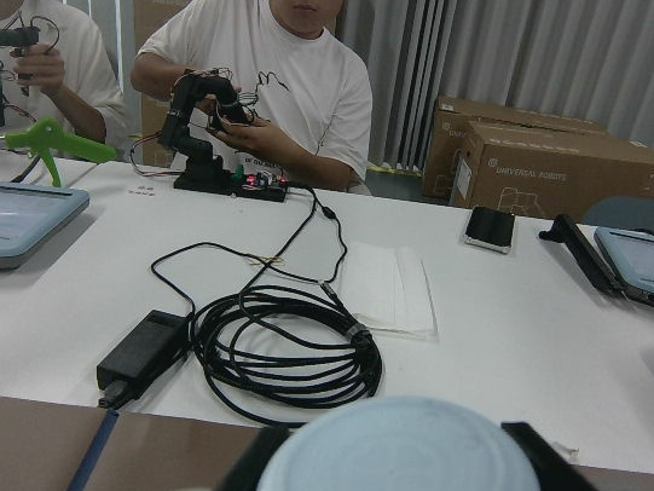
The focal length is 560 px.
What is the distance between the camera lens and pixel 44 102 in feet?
4.198

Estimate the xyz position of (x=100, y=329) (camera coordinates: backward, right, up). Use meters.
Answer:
(-0.648, -0.256, -0.095)

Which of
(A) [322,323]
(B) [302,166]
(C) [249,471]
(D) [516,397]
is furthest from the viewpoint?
(B) [302,166]

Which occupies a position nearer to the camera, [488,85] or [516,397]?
[516,397]

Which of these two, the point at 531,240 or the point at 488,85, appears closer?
the point at 531,240

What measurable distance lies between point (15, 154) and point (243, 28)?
58.5cm

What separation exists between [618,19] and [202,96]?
2.809 m

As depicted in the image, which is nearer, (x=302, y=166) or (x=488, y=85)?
(x=302, y=166)

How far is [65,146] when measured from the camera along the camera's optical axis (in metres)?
0.928

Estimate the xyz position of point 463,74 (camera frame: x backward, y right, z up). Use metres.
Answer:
(-3.173, 0.778, 0.975)

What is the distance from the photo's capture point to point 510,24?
3041 mm

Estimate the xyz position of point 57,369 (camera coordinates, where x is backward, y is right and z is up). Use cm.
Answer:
(-58.7, -27.6, -12.7)

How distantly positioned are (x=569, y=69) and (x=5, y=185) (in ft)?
9.989

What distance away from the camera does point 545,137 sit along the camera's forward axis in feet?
8.802

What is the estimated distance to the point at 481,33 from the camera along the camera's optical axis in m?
3.067

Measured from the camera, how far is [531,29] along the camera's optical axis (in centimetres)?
304.2

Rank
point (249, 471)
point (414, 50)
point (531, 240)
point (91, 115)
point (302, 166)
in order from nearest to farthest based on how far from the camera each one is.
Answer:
1. point (249, 471)
2. point (531, 240)
3. point (302, 166)
4. point (91, 115)
5. point (414, 50)

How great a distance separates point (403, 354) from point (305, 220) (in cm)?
36.1

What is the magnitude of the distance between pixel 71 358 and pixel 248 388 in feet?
0.629

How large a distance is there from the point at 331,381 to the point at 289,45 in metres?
0.981

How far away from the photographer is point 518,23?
303.5cm

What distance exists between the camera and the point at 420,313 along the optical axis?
73.8 centimetres

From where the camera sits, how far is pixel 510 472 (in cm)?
10.9
